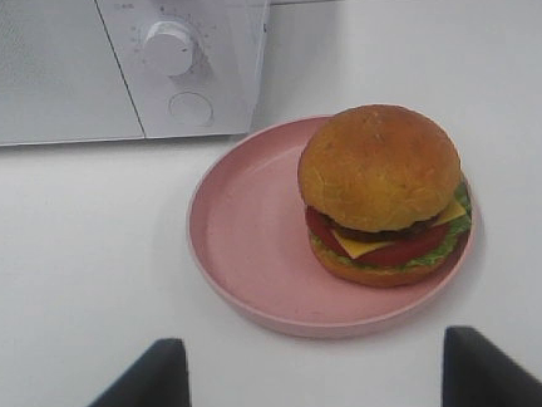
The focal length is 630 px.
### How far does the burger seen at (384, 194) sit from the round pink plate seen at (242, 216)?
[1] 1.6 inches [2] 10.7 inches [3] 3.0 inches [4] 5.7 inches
4

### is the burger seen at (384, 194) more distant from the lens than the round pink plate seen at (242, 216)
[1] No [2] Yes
1

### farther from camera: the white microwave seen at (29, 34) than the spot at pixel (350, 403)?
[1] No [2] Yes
2

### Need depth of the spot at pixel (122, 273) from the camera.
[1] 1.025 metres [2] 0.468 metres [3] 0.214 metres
2

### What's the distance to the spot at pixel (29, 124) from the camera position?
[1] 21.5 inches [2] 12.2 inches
1

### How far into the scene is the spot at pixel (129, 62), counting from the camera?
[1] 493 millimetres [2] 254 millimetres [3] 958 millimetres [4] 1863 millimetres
1

